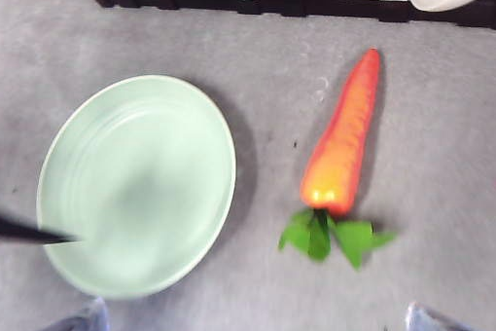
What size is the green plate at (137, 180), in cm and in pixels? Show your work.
Actual span ≈ 19.9 cm
Edges: (136, 77), (136, 296)
Apparent span = 296 - 77 = 219 px
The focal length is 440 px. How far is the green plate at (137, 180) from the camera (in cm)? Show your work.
Distance = focal length · actual span / apparent span = 440 · 19.9 / 219 = 40.0 cm
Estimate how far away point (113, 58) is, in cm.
45.2
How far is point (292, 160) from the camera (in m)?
0.370
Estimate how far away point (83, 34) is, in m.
0.471
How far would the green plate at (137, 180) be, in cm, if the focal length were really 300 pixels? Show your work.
Distance = focal length · actual span / apparent span = 300 · 19.9 / 219 = 27.3 cm
